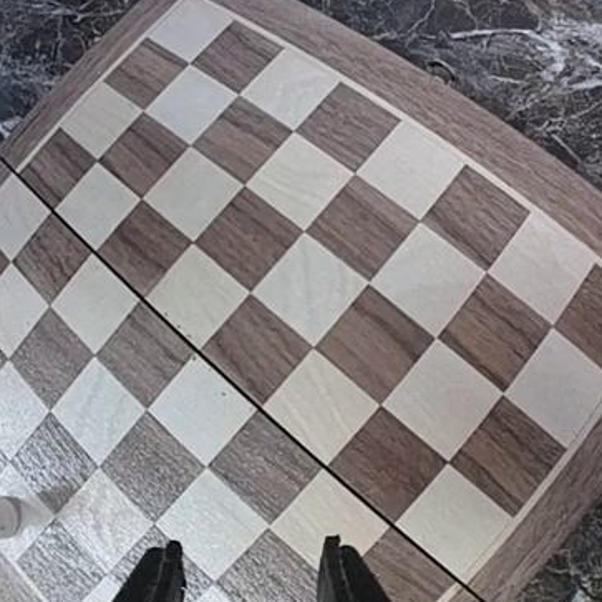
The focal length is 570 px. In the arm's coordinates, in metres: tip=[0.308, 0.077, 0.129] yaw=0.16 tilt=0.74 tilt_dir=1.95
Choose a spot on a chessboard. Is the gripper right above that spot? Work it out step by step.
Chessboard: pixel (261, 299)
Where the gripper would land: (307, 508)
Gap right in the picture ≈ -0.014 m
Gap up in the picture ≈ 0.074 m
Picture right, in the arm's axes = (cos(yaw), sin(yaw)) = (cos(0.16), sin(0.16)) = (0.987, 0.159)
Picture up, in the arm's axes = (-sin(yaw), cos(yaw)) = (-0.159, 0.987)
Move = gap right × picture right + gap up × picture up = -0.014 × (0.987, 0.159) + 0.074 × (-0.159, 0.987) = (-0.026, 0.071) m
New position = tip + move = (0.308, 0.077) + (-0.026, 0.071) = (0.282, 0.148) m
Length of the move = √((-0.026)² + 0.071²) = 0.076 m
Lined up (within 0.02 m)? 0.076 ≥ 0.02, so no
